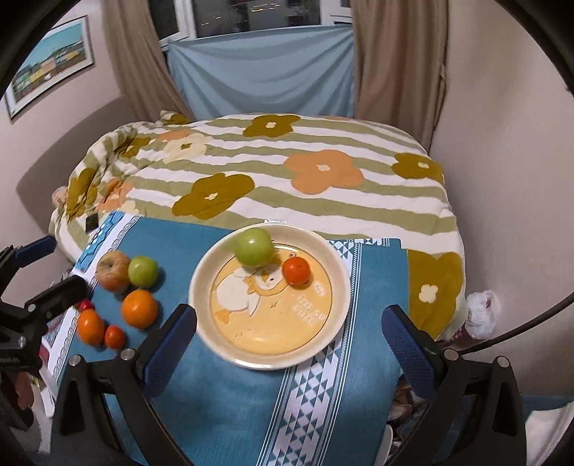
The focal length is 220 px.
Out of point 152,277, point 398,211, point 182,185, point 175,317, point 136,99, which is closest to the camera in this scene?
point 175,317

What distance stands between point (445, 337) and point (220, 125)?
1414 millimetres

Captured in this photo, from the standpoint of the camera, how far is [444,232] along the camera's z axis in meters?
0.51

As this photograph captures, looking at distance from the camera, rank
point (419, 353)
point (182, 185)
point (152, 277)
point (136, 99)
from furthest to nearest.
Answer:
point (136, 99) → point (182, 185) → point (152, 277) → point (419, 353)

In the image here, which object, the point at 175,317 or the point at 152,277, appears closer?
the point at 175,317

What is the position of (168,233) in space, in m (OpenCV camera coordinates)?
(-0.227, -0.023, 0.377)

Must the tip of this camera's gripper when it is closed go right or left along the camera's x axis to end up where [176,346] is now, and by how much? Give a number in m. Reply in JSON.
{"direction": "left", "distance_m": 0.050}

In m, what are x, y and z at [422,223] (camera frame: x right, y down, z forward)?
(0.393, -0.064, 0.555)

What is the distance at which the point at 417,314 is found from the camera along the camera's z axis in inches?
16.78

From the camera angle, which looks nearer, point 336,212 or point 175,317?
point 175,317

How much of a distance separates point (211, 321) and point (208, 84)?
1.62 m

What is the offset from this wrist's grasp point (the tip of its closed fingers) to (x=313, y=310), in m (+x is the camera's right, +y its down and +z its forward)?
(0.031, 0.044, 0.136)

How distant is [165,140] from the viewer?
0.99 meters

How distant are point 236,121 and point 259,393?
1.24 metres

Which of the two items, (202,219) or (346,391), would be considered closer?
(346,391)

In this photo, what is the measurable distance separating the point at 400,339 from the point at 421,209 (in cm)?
63.2

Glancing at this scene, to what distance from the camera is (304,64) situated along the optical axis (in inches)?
40.01

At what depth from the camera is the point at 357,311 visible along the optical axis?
0.26 m

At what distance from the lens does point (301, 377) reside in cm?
22.0

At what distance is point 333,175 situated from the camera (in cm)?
73.0

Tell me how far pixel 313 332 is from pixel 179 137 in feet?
3.97

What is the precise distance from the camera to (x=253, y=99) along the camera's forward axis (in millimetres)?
1260

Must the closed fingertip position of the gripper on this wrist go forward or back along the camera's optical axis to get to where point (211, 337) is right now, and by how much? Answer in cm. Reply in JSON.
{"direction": "forward", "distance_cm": 9.9}

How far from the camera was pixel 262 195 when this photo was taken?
0.69 meters

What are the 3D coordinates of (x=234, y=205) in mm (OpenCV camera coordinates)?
(-161, -124, 658)

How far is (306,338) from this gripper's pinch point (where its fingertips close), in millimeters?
137

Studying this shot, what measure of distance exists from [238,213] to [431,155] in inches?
45.05
